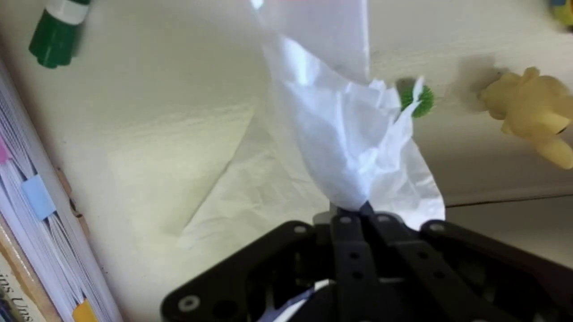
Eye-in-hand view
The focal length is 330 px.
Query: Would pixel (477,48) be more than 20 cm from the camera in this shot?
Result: yes
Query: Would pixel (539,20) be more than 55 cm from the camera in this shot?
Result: no
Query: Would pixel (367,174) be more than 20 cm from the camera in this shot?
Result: no
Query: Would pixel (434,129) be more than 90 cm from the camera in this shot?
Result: no
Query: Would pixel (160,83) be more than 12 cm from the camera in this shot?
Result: yes
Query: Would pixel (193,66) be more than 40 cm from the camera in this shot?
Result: no
